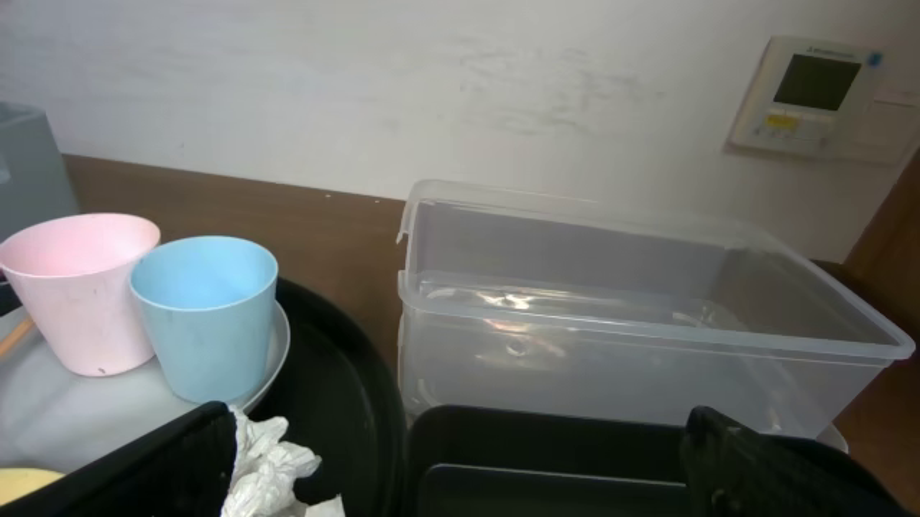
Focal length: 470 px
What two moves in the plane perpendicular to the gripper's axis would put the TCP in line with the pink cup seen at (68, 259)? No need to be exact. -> 0.25 m left / 0.05 m down
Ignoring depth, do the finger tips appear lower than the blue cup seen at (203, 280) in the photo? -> yes
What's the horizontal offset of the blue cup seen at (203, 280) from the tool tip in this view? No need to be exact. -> 0.16 m left
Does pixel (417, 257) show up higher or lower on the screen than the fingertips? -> higher
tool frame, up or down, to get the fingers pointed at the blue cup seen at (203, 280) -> down
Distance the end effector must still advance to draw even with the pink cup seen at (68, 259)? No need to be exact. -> about 0.19 m
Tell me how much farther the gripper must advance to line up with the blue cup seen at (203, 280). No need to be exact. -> about 0.19 m
